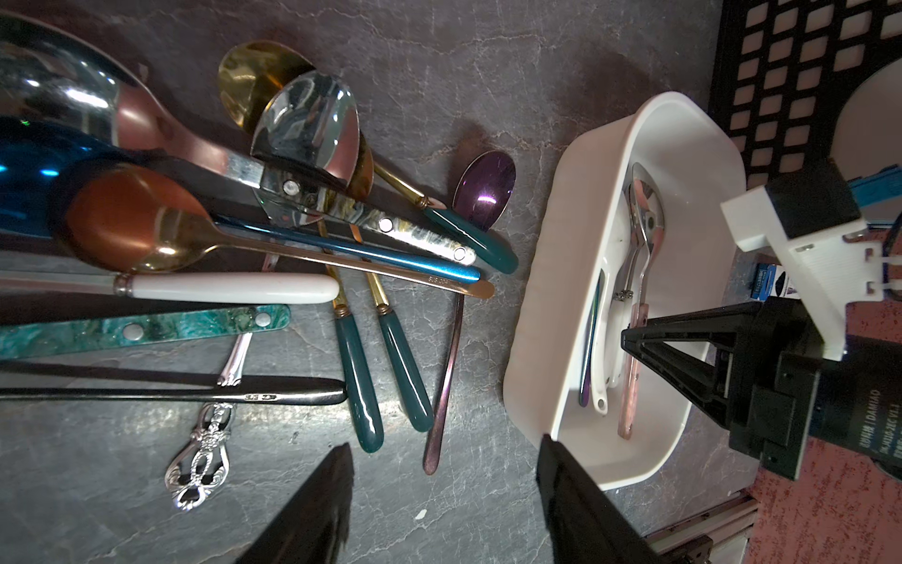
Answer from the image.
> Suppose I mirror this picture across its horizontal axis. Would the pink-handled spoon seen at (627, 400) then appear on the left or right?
Right
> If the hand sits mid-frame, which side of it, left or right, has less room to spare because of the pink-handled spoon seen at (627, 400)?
Right
